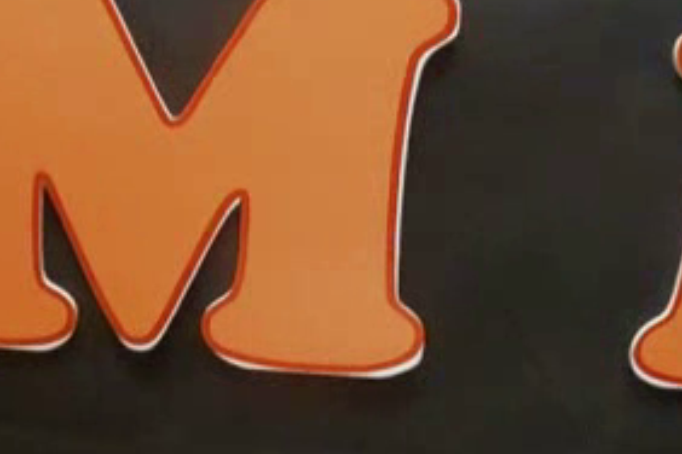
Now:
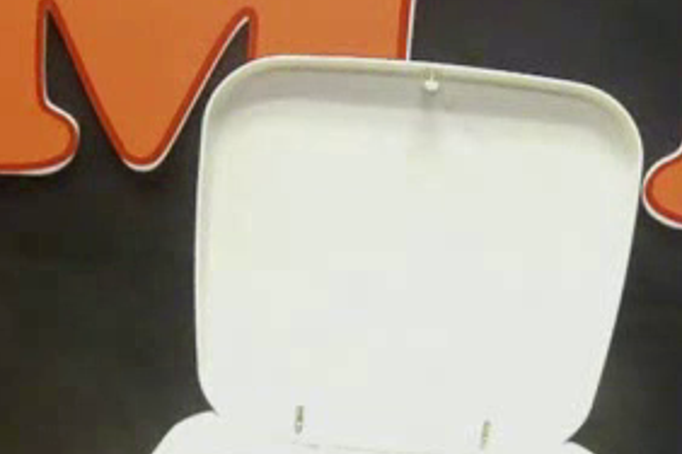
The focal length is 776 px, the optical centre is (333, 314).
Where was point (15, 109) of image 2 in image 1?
[13, 285]
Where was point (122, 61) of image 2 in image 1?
[116, 241]
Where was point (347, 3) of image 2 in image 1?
[336, 185]
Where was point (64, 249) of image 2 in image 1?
[63, 422]
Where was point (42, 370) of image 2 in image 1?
out of view
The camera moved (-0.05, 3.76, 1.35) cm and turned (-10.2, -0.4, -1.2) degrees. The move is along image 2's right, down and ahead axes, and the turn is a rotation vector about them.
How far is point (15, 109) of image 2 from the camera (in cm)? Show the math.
Match in image 1: (13, 285)
Lens distortion: too large to triangulate
Depth ≈ 48.0 cm
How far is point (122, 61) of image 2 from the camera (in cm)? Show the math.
Match in image 1: (116, 241)
Lens distortion: too large to triangulate
Depth ≈ 46.3 cm
